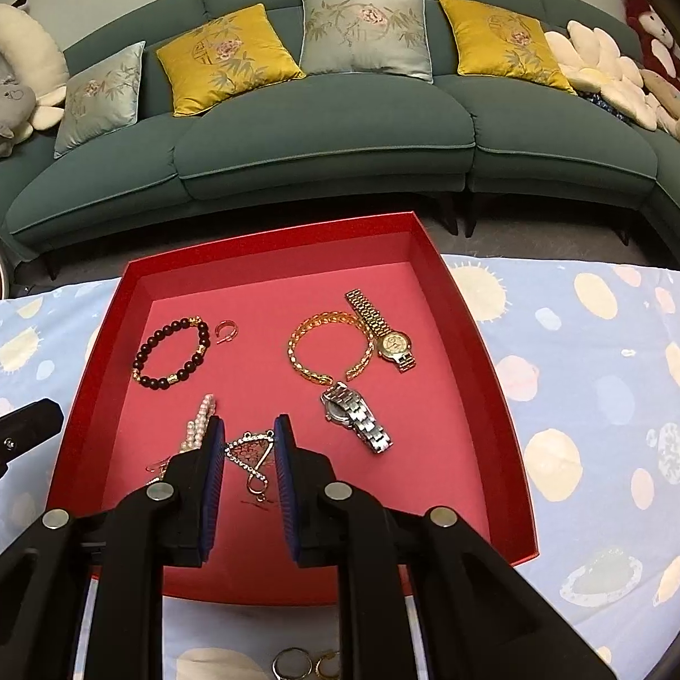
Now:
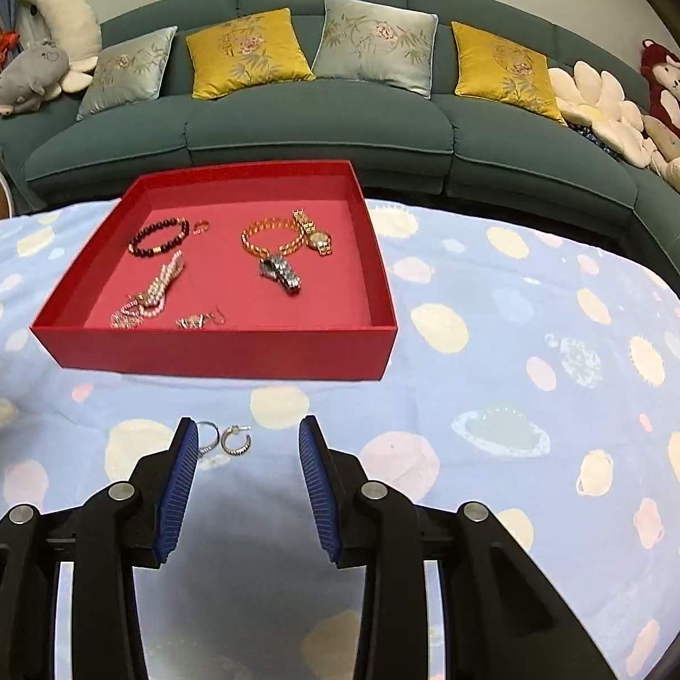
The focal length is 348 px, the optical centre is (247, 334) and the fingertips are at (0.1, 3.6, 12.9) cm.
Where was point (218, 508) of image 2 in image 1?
out of view
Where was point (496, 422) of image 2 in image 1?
[600, 570]
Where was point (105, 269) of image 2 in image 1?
[112, 405]
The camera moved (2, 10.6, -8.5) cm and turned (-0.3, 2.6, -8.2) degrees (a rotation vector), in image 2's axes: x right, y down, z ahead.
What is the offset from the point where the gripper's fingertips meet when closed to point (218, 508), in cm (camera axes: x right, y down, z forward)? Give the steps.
Match in image 1: out of view, so can't triangulate
Estimated depth ≈ 17.0 cm
Right of the camera ≈ -1.6 cm
Down from the camera ≈ 9.4 cm
From the fingertips = (right, down, depth) − fingertips = (-1.6, 9.4, 17.0) − (0.1, 3.6, 12.9) = (-1.7, 5.8, 4.1) cm
Is that point where the fingertips would close? no
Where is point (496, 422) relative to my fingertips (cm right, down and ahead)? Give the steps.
Match in image 1: (600, 570)
Lens distortion: too large to triangulate
Estimated depth ≈ 17.2 cm
Right of the camera ≈ 15.7 cm
Down from the camera ≈ 5.6 cm
From the fingertips = (right, down, depth) − fingertips = (15.7, 5.6, 17.2) − (0.1, 3.6, 12.9) = (15.6, 2.0, 4.3) cm
Is that point where the fingertips would close? no
